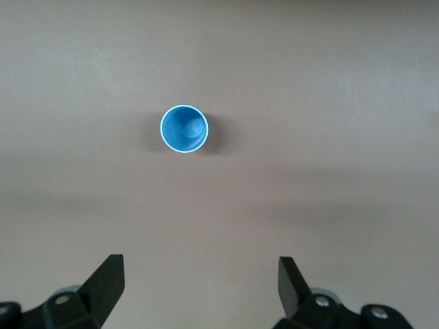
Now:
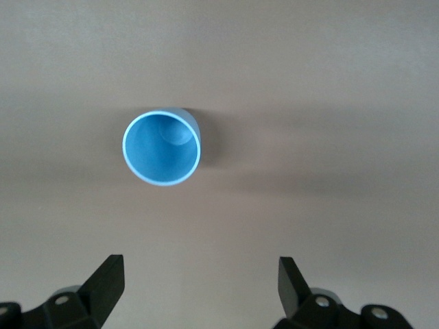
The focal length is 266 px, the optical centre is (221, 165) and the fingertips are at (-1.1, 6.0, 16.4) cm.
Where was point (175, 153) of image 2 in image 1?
[189, 141]
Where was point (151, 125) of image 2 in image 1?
[175, 121]
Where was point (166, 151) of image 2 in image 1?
[183, 139]
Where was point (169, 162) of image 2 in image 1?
[185, 143]
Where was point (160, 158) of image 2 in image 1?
[179, 141]
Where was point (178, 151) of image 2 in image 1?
[191, 140]
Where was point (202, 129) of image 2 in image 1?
[211, 127]
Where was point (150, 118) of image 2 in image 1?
[177, 112]
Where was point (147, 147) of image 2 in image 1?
[172, 134]
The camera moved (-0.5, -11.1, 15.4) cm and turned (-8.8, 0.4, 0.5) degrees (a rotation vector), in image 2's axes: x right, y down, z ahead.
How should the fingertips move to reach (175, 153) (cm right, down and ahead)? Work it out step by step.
Same point in image 1: (189, 141)
Lens distortion: small
Corrected for the turn = (189, 141) rotated by (8.8, -0.4, -0.5) degrees = (186, 99)
Shift in y = 99 - 153 = -54 px
Pixels from centre = 99 - 165 = -66 px
Depth = (focal length * move down - pixels from centre * move ahead) / shift = (266 * (-11.1) - (-66) * 15.4) / (-54) = (-2952.6 - (-1016.4)) / (-54) = -1936.2 / (-54) = 35.9 cm
Right of the camera = (x - centre x) * depth / focal length = (175 - 221) * 35.9 / 266 = -6.2 cm
Down from the camera = (y - centre y) * depth / focal length = (153 - 165) * 35.9 / 266 = -1.6 cm
From the fingertips = (right, down, depth) - fingertips = (-6.2, -1.6, 35.9) - (-1.1, 6.0, 16.4) = (-5.1, -7.6, 19.5) cm
Between the fingers? no
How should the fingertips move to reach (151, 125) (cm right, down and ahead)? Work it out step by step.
Same point in image 1: (175, 121)
Lens distortion: small
Corrected for the turn = (175, 121) rotated by (8.8, -0.4, -0.5) degrees = (171, 78)
Shift in y = 78 - 125 = -47 px
Pixels from centre = 78 - 165 = -87 px
Depth = (focal length * move down - pixels from centre * move ahead) / shift = (266 * (-11.1) - (-87) * 15.4) / (-47) = (-2952.6 - (-1339.8)) / (-47) = -1612.8 / (-47) = 34.3 cm
Right of the camera = (x - centre x) * depth / focal length = (151 - 221) * 34.3 / 266 = -9.0 cm
Down from the camera = (y - centre y) * depth / focal length = (125 - 165) * 34.3 / 266 = -5.2 cm
From the fingertips = (right, down, depth) - fingertips = (-9.0, -5.2, 34.3) - (-1.1, 6.0, 16.4) = (-7.9, -11.2, 17.9) cm
Between the fingers? no
